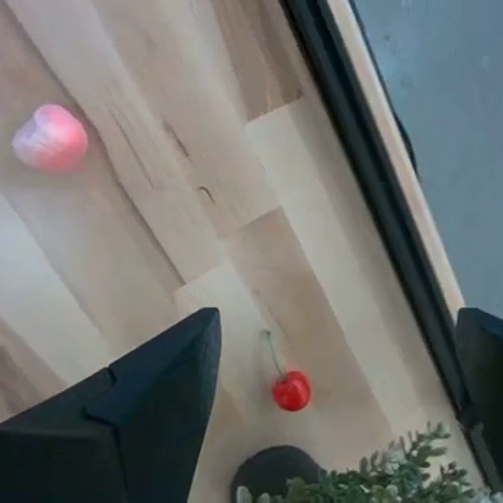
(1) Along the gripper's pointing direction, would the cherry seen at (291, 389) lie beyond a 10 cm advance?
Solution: Yes.
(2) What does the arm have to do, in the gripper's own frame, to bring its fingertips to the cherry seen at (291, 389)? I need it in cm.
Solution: Left: 2.2 cm / down: 13.2 cm / forward: 14.9 cm.
